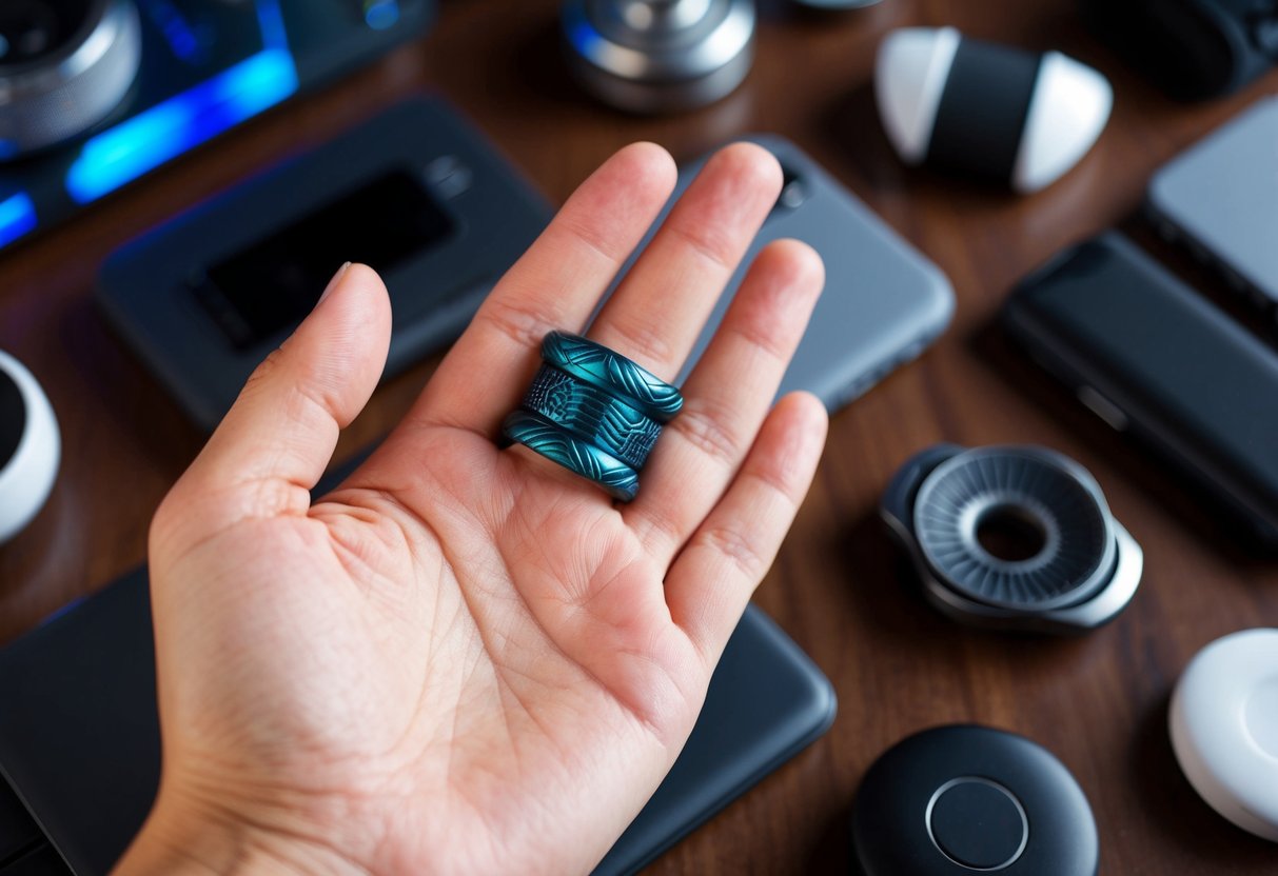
Tell me if the smartphone in gray case at 857,282 would slide into a 40 mm opening without touching the sides. Return a boolean. Answer: False
How far is the smartphone in gray case at 857,282 from where the picture was taken? Answer: Depth: 487 mm.
